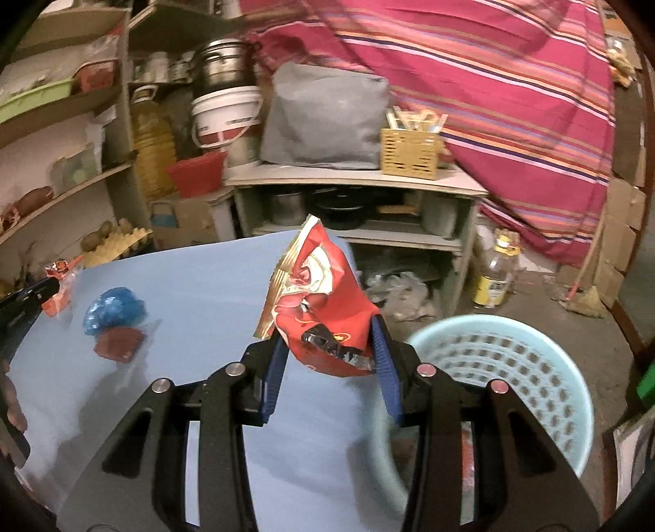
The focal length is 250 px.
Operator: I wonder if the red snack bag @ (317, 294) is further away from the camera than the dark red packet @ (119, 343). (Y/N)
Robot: N
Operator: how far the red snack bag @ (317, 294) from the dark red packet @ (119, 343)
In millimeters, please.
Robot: 334 mm
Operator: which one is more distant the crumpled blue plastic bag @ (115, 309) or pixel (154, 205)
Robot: pixel (154, 205)
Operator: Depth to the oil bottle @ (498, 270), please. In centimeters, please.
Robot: 84.2 cm
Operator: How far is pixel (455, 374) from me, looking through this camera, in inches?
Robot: 11.6 in
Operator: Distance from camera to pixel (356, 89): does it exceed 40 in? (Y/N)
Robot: N
